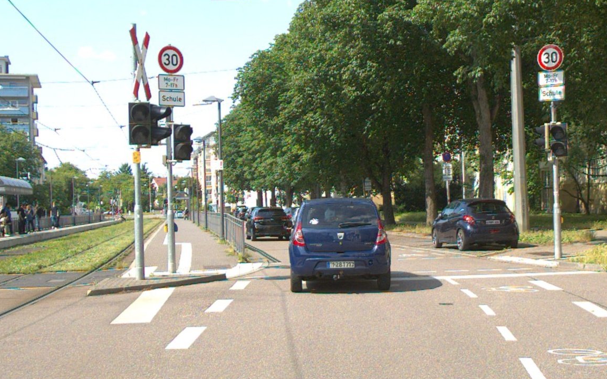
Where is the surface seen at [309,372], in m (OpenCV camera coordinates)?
(0.05, 1.58, 7.72)

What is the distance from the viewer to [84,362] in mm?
8441

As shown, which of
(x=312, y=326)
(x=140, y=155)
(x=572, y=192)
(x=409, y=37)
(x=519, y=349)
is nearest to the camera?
(x=519, y=349)

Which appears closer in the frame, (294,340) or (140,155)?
(294,340)

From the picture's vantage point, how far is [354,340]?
9.30 metres

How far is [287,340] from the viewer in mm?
9422

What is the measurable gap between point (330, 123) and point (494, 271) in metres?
23.1

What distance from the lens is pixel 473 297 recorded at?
12998 mm

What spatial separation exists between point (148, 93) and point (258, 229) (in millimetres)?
20588

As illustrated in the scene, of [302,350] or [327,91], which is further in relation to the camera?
[327,91]

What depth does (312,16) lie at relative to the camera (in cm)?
3000

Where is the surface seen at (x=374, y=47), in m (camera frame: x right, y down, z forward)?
(2.56, -4.89, 30.75)

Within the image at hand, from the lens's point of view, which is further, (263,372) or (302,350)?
(302,350)

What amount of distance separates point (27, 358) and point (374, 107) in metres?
36.3

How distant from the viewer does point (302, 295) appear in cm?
1378

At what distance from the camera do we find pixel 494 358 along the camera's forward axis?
27.2 feet

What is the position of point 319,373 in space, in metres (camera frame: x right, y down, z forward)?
(0.14, 1.59, 7.71)

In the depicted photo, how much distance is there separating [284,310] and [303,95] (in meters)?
27.8

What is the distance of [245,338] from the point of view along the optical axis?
31.7ft

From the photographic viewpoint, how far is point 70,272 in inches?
823

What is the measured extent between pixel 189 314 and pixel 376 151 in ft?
122

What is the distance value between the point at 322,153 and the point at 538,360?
4044 cm

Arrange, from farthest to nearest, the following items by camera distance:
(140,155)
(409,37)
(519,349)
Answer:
(409,37), (140,155), (519,349)
